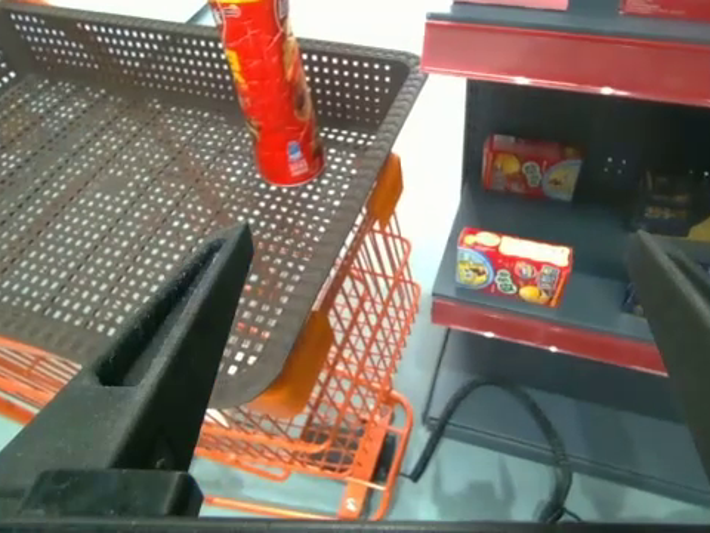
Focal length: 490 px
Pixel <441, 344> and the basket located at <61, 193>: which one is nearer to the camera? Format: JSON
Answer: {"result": "basket located at <61, 193>"}
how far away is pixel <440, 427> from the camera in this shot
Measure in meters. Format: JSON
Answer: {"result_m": 0.920}
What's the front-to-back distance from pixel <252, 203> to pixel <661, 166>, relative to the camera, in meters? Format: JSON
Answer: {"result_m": 0.212}
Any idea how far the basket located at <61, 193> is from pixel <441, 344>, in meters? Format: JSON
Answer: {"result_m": 0.746}
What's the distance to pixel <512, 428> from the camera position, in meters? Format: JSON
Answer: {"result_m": 0.909}
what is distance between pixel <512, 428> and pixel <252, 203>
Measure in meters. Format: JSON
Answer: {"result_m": 0.706}
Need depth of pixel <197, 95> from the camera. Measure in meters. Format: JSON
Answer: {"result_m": 0.552}
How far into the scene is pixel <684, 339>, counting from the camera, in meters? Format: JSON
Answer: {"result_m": 0.095}
